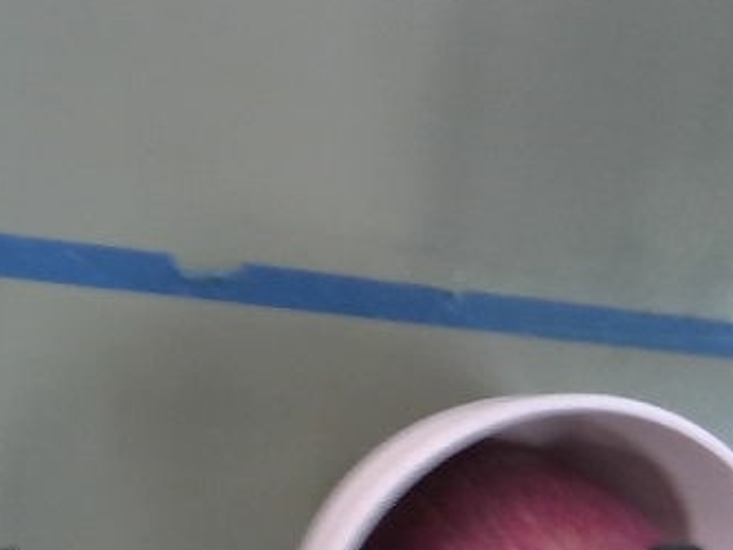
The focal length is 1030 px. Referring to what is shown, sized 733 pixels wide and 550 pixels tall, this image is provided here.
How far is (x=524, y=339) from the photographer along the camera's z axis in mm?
268

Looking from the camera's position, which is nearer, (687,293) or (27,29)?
(27,29)

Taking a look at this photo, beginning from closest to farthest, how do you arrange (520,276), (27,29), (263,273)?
(27,29) → (263,273) → (520,276)

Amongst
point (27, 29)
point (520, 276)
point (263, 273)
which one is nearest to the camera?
point (27, 29)

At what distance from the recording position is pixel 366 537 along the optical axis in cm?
22.9

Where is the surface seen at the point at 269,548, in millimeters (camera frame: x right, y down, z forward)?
(-24, 68, 251)

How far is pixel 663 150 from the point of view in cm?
27.5

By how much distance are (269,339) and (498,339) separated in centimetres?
6.0

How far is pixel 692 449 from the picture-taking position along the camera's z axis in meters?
0.226

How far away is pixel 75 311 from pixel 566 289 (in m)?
0.124

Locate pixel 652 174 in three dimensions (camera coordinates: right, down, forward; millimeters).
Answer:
(73, -25, 275)

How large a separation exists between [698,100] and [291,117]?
0.108 meters

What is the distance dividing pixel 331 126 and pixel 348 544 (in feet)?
0.324

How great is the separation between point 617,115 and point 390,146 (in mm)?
61

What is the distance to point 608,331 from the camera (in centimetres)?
27.5

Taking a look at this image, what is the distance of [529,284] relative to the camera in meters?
0.267

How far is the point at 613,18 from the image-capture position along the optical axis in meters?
0.268

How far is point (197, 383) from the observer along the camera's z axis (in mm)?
242

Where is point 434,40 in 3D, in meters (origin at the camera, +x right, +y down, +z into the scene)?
(0.016, -0.056, 0.254)

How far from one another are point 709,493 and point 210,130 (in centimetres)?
13.8

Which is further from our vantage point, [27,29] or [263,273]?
[263,273]

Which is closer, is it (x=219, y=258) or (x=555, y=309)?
(x=219, y=258)

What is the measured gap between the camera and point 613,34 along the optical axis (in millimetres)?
268
